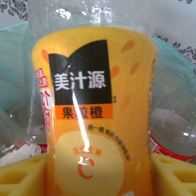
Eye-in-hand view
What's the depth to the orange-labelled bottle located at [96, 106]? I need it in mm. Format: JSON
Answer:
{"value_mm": 61}
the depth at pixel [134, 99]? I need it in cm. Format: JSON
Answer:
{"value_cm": 6.6}
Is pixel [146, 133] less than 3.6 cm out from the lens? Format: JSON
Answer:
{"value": false}
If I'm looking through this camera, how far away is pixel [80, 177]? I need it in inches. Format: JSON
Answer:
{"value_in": 2.5}
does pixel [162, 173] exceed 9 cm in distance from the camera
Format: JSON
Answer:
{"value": false}
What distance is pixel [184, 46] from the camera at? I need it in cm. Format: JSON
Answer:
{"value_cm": 29.2}
